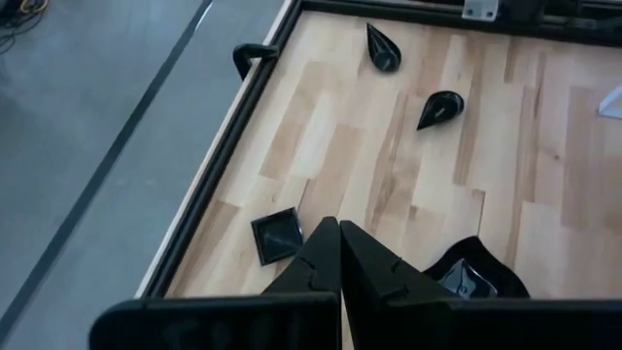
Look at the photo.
| distance camera to the black square mini plate at <277, 229> | 0.42 m |
| gripper opening for the dark teardrop plate at <385, 54> | 0.05 m |
| the black square mini plate at <277, 229> grasp width | 0.06 m |
